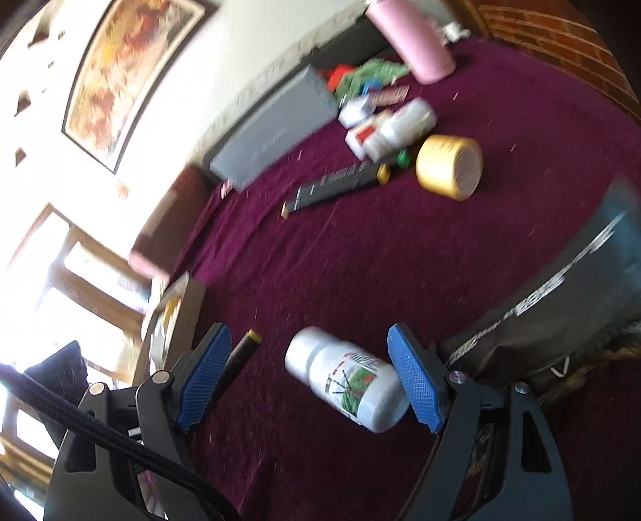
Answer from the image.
the spot at pixel (182, 334) distance from viewpoint: 30.9 cm.
far object the spot at pixel (358, 428) vs the spot at pixel (287, 138): The spot at pixel (287, 138).
real distance the spot at pixel (389, 409) to the spot at pixel (182, 334): 31.0 cm.
